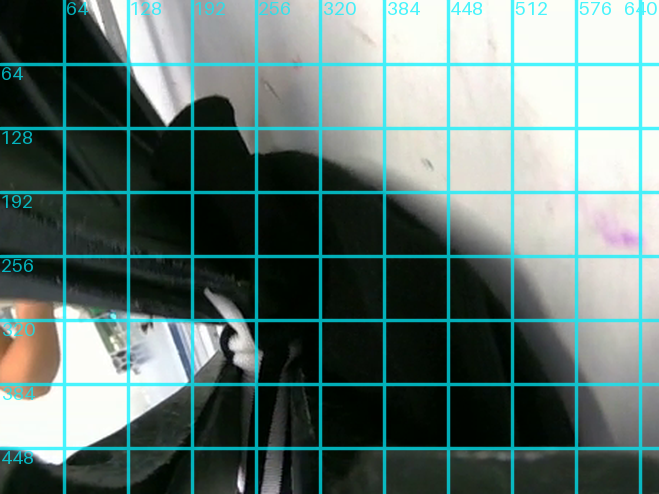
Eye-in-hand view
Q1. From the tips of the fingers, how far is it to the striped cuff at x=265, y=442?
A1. 1.0 inches

